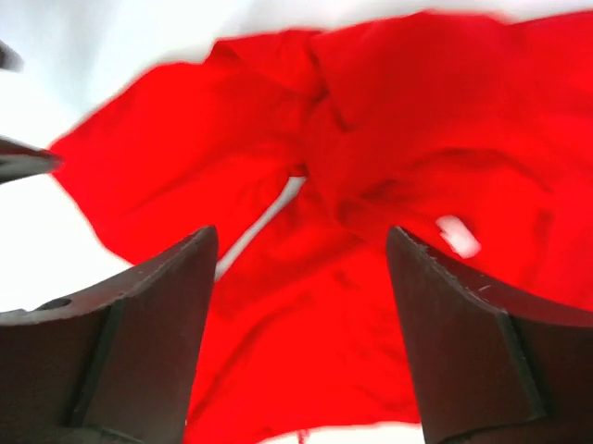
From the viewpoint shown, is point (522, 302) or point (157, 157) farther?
point (157, 157)

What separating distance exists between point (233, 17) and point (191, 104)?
2.71 inches

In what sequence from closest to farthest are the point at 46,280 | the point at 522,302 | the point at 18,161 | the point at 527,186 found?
the point at 522,302 < the point at 18,161 < the point at 527,186 < the point at 46,280

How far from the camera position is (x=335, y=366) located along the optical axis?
27.2 centimetres

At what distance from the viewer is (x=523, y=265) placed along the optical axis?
0.789ft

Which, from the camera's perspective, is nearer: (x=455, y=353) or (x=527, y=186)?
(x=455, y=353)

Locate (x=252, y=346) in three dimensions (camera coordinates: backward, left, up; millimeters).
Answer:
(-281, 38, -99)

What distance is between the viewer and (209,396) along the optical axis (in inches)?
11.61

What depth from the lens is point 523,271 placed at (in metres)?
0.24

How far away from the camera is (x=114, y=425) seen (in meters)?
0.07

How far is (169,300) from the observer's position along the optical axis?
3.89 inches

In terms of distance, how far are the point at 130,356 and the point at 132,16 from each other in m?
0.28

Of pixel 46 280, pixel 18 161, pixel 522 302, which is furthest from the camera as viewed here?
pixel 46 280

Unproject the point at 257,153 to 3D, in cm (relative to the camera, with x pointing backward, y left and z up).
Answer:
(-25.6, 3.1, 4.9)

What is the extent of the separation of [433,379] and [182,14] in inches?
11.12

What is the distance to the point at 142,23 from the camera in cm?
26.6

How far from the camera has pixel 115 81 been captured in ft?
0.90

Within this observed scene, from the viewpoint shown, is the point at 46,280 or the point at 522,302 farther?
the point at 46,280

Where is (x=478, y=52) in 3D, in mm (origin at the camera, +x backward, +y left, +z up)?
(-221, -111, 105)

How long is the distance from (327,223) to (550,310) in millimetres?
189

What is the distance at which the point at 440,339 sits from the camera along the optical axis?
93 millimetres

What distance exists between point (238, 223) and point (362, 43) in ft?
0.50

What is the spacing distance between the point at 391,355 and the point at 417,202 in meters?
0.12
